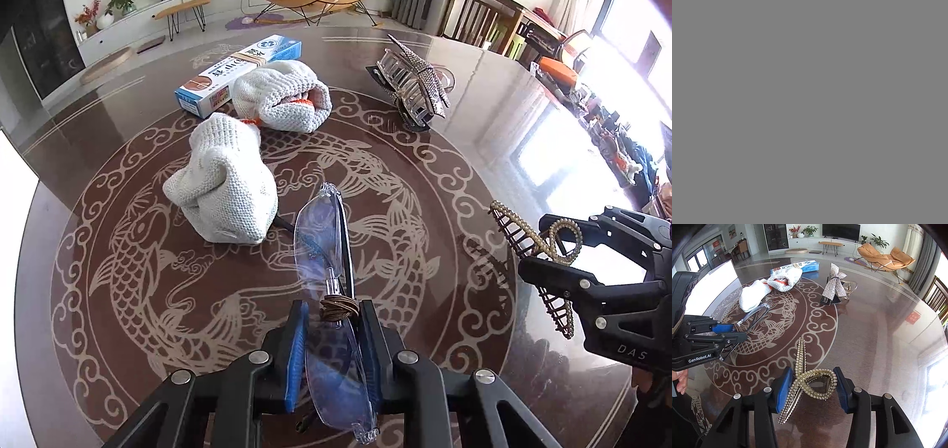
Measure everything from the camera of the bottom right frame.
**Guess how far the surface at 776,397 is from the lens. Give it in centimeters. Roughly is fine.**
About 7 centimetres

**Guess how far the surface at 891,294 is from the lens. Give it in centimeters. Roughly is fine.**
About 23 centimetres

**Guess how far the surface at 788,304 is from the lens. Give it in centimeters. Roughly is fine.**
About 21 centimetres

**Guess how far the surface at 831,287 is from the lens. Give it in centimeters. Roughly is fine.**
About 17 centimetres

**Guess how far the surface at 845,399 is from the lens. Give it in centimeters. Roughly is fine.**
About 7 centimetres

